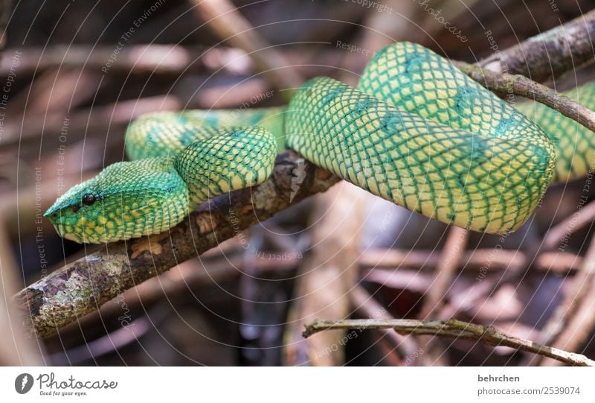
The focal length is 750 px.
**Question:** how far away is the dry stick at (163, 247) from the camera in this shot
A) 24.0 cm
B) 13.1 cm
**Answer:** A

